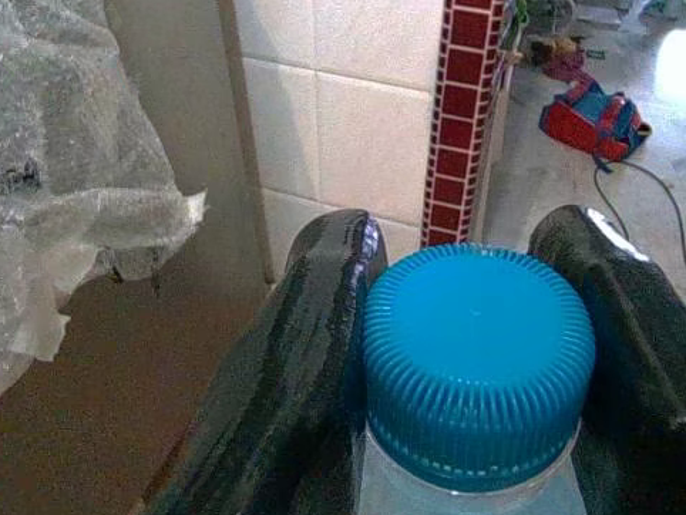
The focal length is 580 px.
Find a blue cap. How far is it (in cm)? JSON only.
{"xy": [480, 353], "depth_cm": 6.5}
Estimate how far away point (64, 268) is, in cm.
40.7
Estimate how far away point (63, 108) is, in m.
0.406
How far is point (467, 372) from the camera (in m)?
0.063
